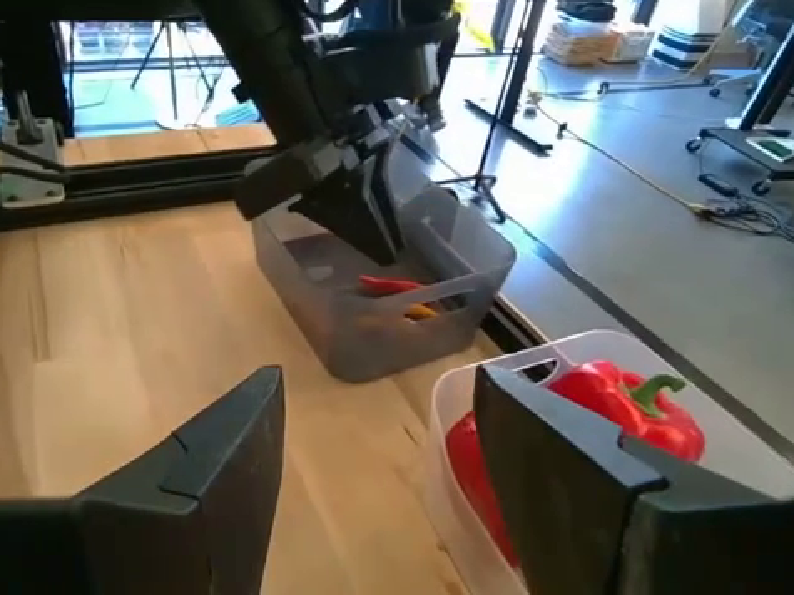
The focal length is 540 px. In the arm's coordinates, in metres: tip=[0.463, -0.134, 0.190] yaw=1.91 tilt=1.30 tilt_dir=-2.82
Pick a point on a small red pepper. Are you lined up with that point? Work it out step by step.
Small red pepper: at (624, 396)
Where the gripper would land if lowered vertically: below the picture
Error right in the picture ≈ 0.139 m
Error up in the picture ≈ 0.108 m
Picture right, in the arm's axes = (cos(yaw), sin(yaw)) = (cos(1.91), sin(1.91)) = (-0.333, 0.943)
Picture up, in the arm's axes = (-sin(yaw), cos(yaw)) = (-0.943, -0.333)
Move = error right · picture right + error up · picture up = 0.139 · (-0.333, 0.943) + 0.108 · (-0.943, -0.333) = (-0.148, 0.095) m
Target = tip + move = (0.463, -0.134) + (-0.148, 0.095) = (0.315, -0.039) m
Distance to move = √((-0.148)² + 0.095²) = 0.176 m
Lined up (within 0.02 m)? 0.176 ≥ 0.02, so no
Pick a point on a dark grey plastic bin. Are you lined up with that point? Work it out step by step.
Dark grey plastic bin: at (368, 343)
Where the gripper would land if lowered vertically: below the picture
Error right in the picture ≈ 0.022 m
Error up in the picture ≈ 0.188 m
Picture right, in the arm's axes = (cos(yaw), sin(yaw)) = (cos(1.91), sin(1.91)) = (-0.333, 0.943)
Picture up, in the arm's axes = (-sin(yaw), cos(yaw)) = (-0.943, -0.333)
Move = error right · picture right + error up · picture up = 0.022 · (-0.333, 0.943) + 0.188 · (-0.943, -0.333) = (-0.185, -0.042) m
Target = tip + move = (0.463, -0.134) + (-0.185, -0.042) = (0.278, -0.176) m
Distance to move = √((-0.185)² + (-0.042)²) = 0.190 m
Lined up (within 0.02 m)? 0.190 ≥ 0.02, so no
